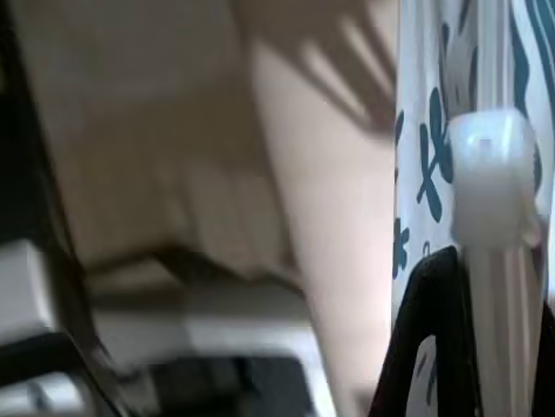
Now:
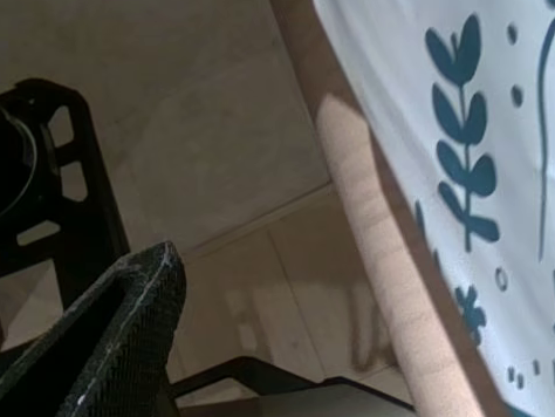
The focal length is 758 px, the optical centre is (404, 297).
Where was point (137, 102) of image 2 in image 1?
out of view
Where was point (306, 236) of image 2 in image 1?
[244, 114]
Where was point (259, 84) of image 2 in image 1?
out of view
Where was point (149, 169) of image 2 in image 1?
[78, 20]
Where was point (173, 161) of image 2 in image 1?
[106, 14]
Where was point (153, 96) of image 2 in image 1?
out of view
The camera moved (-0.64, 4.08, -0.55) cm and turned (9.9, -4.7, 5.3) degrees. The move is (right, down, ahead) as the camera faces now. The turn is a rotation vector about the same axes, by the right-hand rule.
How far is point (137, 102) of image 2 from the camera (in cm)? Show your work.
Same point in image 1: out of view, so can't triangulate
Depth by eye ≈ 136.3 cm
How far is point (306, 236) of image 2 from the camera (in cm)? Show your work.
Same point in image 1: (244, 114)
Lens distortion: small
With the camera's turn undone = (244, 114) rotated by (-9.9, 4.7, -5.3) degrees = (302, 262)
Disparity in y = 262 - 236 = 26 px
Pixels from centre = 262 - 297 = -35 px
Depth = (focal length · move down - pixels from centre · move ahead) / disparity = (758 · 4.08 - (-35) · (-0.55)) / 26 = (3092.64 - 19.25) / 26 = 3073.39 / 26 = 118.2 cm
